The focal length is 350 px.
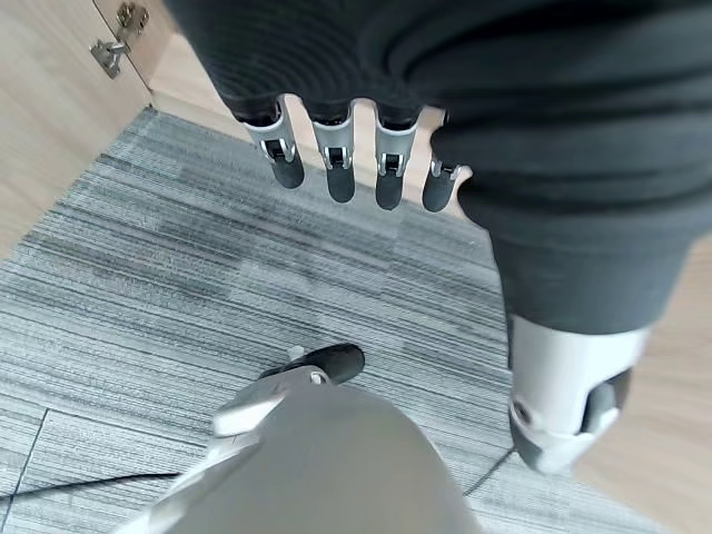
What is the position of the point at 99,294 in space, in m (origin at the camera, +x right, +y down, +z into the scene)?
(-0.405, 0.012, 0.537)

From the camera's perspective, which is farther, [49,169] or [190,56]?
[190,56]

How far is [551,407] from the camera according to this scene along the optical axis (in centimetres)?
6.9

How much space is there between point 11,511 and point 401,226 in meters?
0.731

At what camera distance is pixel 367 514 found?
121 millimetres

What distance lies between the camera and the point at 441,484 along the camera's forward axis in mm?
149

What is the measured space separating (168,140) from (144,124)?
45mm

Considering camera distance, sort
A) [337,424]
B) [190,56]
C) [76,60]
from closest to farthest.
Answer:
[337,424] < [76,60] < [190,56]

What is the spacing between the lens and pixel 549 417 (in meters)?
0.070

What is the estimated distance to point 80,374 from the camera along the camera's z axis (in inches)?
20.55

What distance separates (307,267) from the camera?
0.593m

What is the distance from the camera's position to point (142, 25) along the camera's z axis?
46.5 cm

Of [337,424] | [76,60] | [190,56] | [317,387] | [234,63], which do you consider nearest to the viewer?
[234,63]

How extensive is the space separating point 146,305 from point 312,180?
0.335 metres

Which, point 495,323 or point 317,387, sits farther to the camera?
point 495,323

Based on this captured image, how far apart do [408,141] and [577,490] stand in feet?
2.370

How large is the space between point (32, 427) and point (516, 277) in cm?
70.6

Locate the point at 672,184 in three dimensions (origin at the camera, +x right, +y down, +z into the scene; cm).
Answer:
(3.9, -1.3, 4.4)

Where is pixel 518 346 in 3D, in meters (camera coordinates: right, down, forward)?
(0.031, 0.012, 0.069)

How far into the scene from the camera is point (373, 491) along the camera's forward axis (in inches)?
5.13

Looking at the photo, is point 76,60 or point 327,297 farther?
point 327,297

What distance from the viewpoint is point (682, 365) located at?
43.5cm

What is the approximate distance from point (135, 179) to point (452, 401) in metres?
0.639
